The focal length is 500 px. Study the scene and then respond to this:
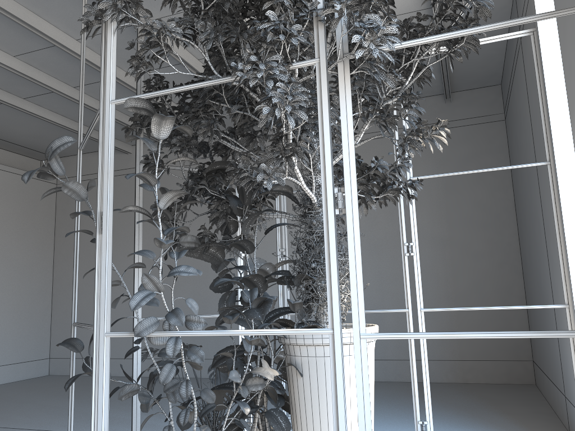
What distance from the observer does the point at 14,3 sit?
5.00 metres

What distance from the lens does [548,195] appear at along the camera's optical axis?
4.32 m

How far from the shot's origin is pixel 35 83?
22.5ft

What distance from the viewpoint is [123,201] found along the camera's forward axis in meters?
9.57

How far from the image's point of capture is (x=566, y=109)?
153 inches

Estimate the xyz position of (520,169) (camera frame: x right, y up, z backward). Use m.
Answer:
(2.87, 0.57, -6.15)

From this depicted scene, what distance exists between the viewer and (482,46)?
20.7 feet

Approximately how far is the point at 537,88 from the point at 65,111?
265 inches

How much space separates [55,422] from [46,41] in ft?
14.3

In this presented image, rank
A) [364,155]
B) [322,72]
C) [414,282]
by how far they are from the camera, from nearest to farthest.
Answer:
[322,72]
[414,282]
[364,155]

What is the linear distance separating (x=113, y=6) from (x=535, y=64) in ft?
11.0

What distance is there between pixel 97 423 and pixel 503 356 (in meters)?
6.18

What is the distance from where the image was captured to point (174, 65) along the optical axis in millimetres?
6504

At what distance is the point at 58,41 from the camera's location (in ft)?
18.1

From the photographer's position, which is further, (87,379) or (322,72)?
(87,379)

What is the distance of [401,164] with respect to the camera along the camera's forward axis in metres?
3.71

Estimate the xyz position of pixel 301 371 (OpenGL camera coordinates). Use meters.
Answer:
(0.08, -0.84, -2.68)

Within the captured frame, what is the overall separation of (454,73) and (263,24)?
5.73m

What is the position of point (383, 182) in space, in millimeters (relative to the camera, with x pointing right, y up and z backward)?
(649, 226, -3374)

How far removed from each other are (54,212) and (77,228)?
7.78 metres

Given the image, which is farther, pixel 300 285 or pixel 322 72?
pixel 300 285

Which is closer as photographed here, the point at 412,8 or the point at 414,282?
the point at 412,8

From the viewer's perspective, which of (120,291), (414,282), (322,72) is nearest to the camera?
(322,72)
